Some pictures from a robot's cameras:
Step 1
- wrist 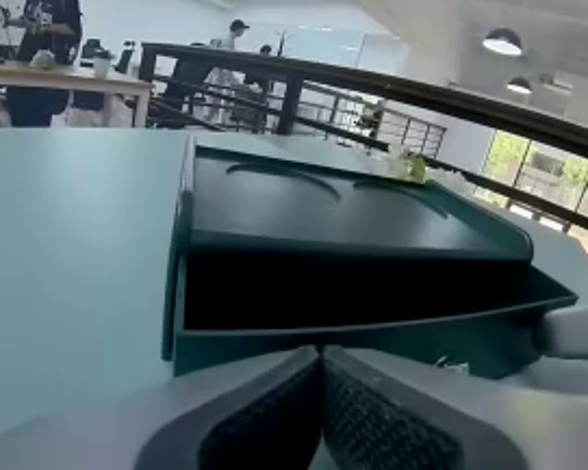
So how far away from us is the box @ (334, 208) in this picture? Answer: 0.198 metres
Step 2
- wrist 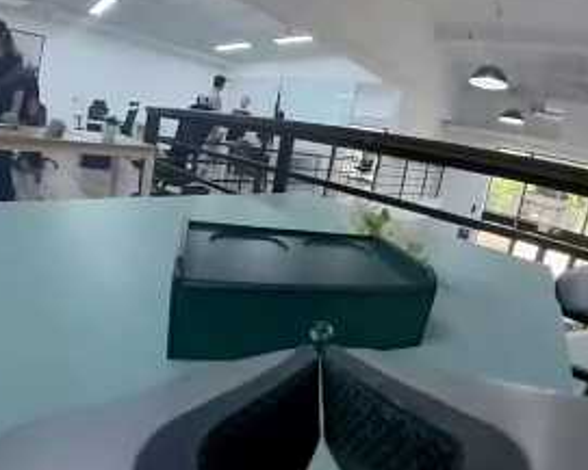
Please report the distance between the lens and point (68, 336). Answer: 0.242 metres
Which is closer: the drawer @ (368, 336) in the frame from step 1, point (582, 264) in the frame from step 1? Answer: The drawer @ (368, 336) in the frame from step 1
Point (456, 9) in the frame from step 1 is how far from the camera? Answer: 4.387 metres
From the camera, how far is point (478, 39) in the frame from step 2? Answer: 4.153 metres
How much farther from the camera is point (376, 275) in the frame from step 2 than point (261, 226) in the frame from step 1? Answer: 0.154 metres
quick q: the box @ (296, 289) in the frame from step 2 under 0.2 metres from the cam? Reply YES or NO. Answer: NO
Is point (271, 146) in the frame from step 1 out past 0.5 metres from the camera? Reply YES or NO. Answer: YES
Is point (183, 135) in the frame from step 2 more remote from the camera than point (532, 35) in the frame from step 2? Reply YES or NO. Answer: NO
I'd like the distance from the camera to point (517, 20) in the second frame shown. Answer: 3.491 metres
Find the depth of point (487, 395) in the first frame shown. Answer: 0.071 metres
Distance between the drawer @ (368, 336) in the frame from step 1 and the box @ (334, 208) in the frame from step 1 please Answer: 0.094 metres
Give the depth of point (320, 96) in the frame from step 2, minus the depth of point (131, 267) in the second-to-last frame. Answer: 4.913 metres
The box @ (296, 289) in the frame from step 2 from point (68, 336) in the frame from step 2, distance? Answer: 0.193 metres
